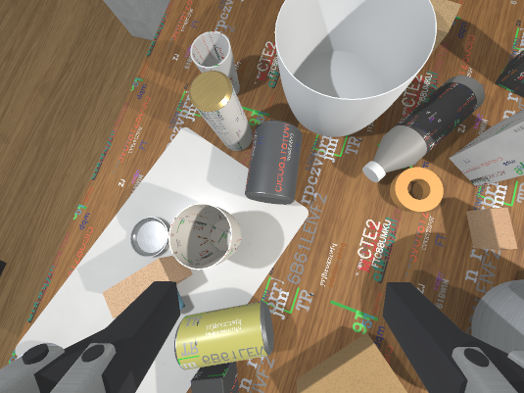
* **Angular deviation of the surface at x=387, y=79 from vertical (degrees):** 13
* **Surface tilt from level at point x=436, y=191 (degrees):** 0
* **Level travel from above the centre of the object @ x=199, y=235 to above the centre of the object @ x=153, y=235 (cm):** 12.7
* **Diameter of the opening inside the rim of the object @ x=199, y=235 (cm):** 7.7
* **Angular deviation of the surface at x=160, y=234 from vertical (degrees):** 90
